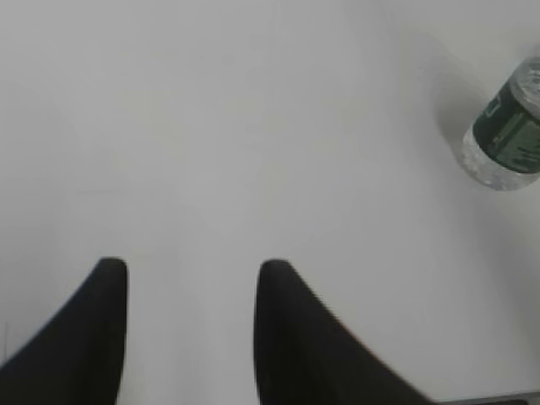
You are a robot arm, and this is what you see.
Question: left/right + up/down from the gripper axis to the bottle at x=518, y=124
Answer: right by 220 mm, down by 62 mm

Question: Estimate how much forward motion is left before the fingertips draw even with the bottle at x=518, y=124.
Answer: 270 mm

